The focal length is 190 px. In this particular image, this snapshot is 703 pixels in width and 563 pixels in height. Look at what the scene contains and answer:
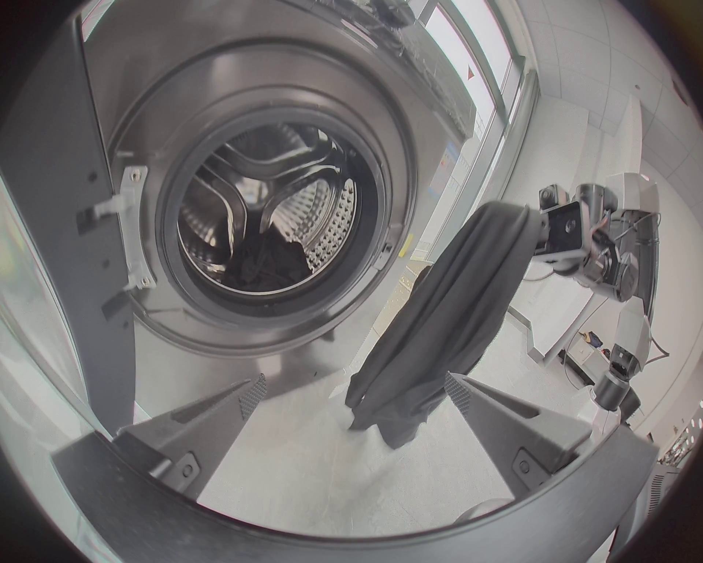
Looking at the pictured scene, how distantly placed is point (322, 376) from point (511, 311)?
263.2 centimetres

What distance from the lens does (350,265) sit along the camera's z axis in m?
0.373

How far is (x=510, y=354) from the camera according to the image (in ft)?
3.767

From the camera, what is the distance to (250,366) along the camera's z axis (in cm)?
32.6

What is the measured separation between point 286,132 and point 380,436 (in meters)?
0.869

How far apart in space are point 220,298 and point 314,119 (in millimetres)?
281

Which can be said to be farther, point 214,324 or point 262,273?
point 262,273

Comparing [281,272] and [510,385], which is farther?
[510,385]

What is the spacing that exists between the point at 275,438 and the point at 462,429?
0.661 m

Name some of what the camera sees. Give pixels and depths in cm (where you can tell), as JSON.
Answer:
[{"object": "garment", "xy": [447, 294]}, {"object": "drum", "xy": [271, 213], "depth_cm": 46.9}]

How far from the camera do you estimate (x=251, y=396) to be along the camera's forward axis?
8.4 cm

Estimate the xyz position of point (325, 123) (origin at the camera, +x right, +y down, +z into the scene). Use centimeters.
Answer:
(-2.8, -17.4, 17.2)

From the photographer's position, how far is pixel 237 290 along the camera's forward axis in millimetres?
317

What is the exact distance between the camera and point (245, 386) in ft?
0.265

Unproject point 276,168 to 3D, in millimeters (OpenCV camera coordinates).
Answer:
(-182, -275, 405)

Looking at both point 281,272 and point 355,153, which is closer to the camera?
point 355,153

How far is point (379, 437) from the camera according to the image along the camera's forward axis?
46.2 centimetres

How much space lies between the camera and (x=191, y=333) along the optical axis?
8.65 inches
